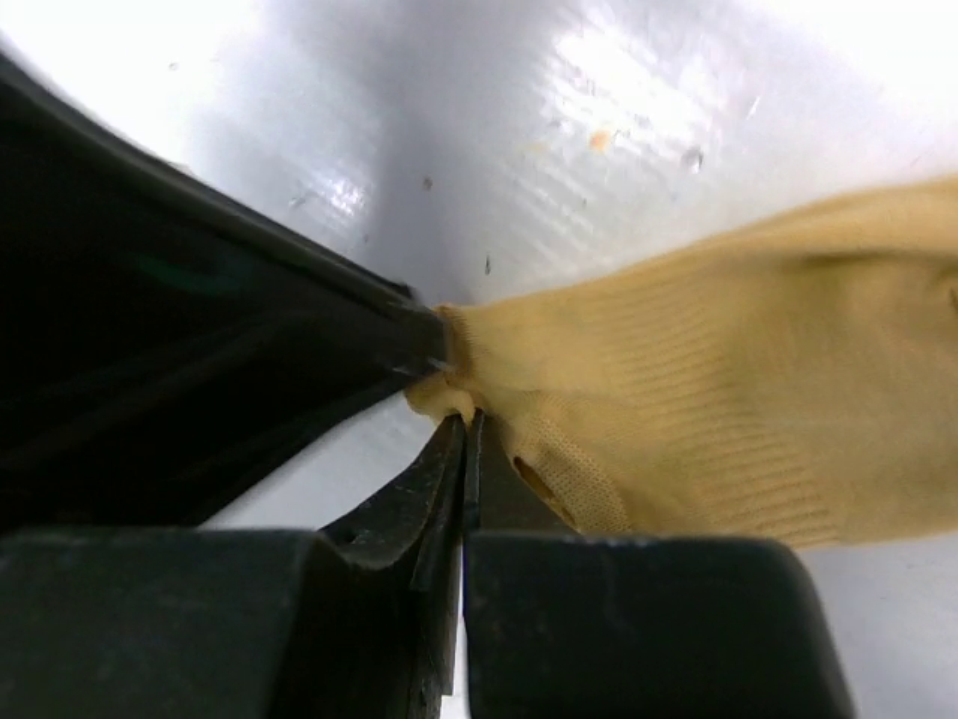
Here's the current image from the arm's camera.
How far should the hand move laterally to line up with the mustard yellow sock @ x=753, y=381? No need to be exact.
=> 62 mm right
